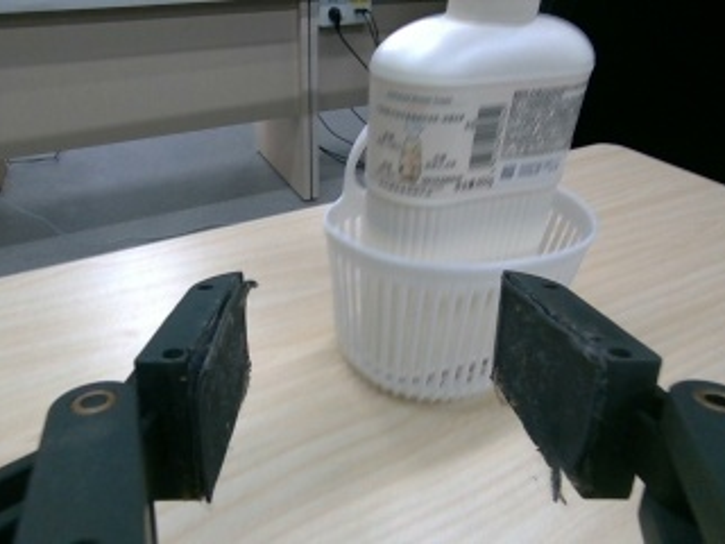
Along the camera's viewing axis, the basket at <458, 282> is 22.3 cm out.
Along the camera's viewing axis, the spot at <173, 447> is 7.1 cm out.
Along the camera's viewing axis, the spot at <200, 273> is 36.6 cm out.
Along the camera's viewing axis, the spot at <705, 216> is 47.7 cm out.
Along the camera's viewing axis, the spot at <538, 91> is 20.1 cm out.
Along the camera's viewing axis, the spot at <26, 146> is 125.8 cm out.
